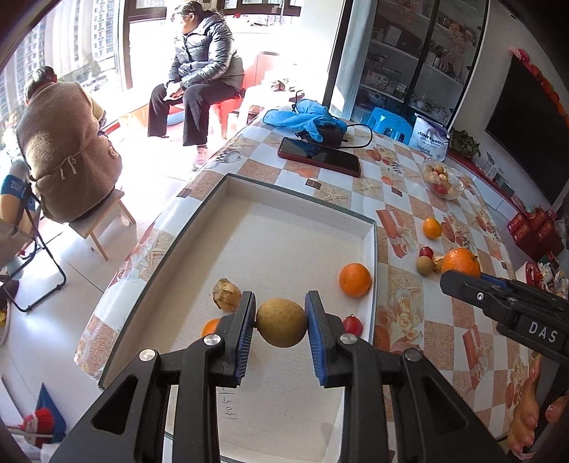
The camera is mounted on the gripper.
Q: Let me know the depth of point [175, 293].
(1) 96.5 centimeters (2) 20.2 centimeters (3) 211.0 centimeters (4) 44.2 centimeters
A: (2)
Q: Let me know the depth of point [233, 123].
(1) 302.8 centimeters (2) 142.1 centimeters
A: (2)
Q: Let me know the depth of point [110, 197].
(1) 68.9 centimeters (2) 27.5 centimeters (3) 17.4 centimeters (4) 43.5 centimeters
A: (1)
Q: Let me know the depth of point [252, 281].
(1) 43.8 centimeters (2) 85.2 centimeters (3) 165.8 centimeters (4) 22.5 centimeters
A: (4)
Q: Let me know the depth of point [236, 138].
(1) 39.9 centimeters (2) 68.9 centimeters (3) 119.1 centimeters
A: (1)
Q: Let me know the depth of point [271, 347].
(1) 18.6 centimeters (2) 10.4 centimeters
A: (1)
